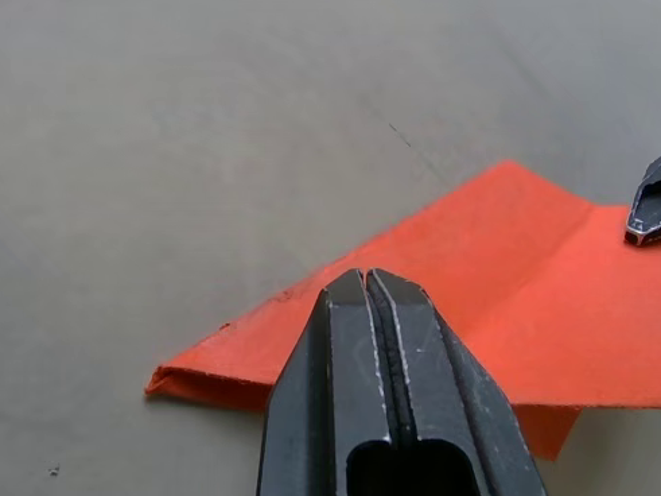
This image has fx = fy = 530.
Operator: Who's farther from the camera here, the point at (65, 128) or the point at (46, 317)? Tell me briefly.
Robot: The point at (65, 128) is further away.
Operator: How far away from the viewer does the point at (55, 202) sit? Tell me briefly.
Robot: It's about 4.3 inches away.
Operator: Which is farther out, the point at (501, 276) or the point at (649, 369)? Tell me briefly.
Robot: The point at (501, 276).
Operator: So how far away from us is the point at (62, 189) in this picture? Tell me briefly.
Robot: Looks like 4.4 inches.
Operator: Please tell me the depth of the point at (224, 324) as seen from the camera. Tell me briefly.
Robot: The point at (224, 324) sits about 4.4 inches away.
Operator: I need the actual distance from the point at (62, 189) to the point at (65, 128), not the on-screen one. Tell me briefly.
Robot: 0.7 inches or so.
